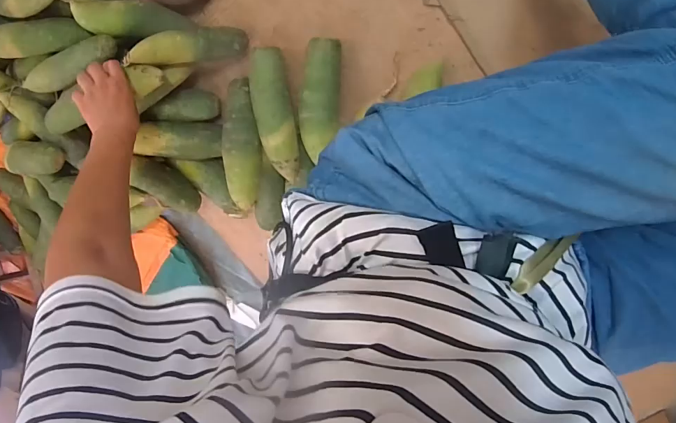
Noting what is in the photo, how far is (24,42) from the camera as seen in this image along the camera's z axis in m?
0.487

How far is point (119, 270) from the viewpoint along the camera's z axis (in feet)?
0.990

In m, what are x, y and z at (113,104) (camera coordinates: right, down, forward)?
(-0.272, -0.133, 0.464)

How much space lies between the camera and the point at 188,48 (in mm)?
547

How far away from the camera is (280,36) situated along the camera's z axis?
2.007ft

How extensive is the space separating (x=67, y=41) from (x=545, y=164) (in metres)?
0.629

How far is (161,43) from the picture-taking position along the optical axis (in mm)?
526

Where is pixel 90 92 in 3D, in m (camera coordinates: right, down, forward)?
(-0.313, -0.155, 0.469)

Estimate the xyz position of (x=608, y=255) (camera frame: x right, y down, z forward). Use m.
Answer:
(0.285, 0.044, 0.383)

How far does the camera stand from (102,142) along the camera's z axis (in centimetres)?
42.3

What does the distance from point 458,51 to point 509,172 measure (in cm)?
39.6

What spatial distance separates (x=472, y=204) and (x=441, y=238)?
3.6 cm

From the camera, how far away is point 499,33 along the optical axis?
567 millimetres

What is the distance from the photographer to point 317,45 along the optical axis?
565 millimetres

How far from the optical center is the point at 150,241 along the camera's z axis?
82.4 cm
